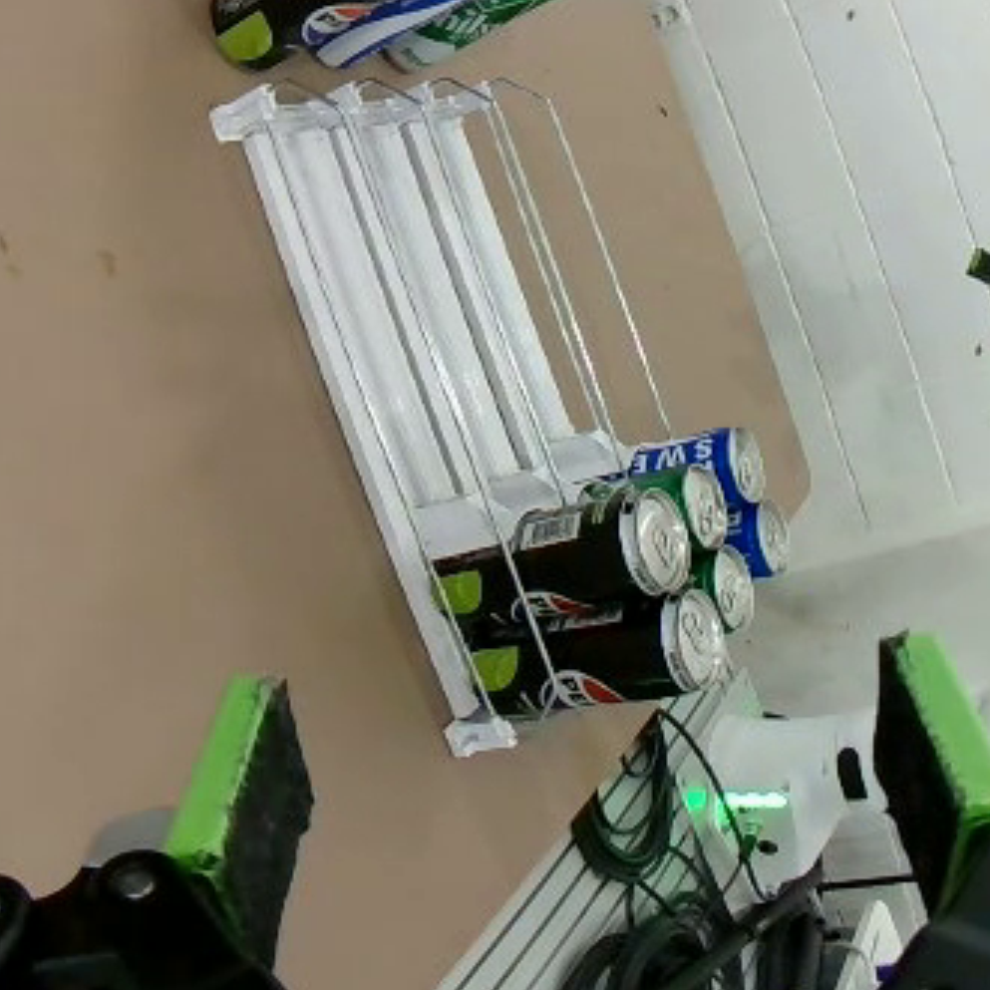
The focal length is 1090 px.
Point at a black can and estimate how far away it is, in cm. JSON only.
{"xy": [644, 647], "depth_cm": 52.8}
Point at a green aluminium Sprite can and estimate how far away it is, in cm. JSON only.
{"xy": [692, 483], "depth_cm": 60.5}
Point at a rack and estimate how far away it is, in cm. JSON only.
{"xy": [372, 180], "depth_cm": 63.9}
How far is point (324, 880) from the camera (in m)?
0.467
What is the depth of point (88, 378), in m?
0.434
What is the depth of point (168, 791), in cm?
41.0
